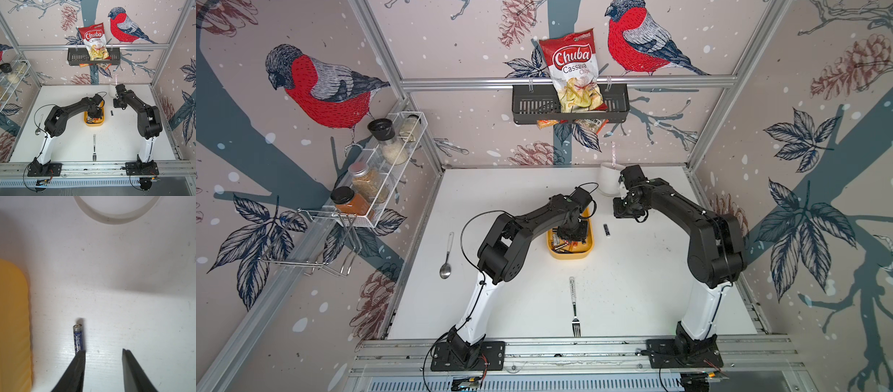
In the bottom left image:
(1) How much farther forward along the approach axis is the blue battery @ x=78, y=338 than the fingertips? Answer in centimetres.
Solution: 5
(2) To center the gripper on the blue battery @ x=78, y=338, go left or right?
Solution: left
